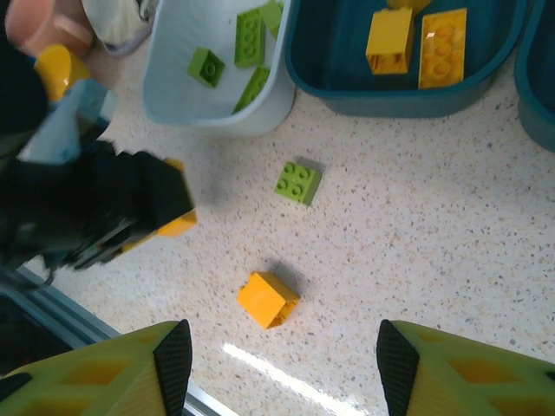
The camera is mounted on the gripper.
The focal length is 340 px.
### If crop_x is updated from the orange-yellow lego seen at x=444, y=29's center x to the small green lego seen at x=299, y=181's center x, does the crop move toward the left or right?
left

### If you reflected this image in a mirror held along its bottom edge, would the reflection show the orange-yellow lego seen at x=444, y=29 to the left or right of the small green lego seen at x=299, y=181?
right

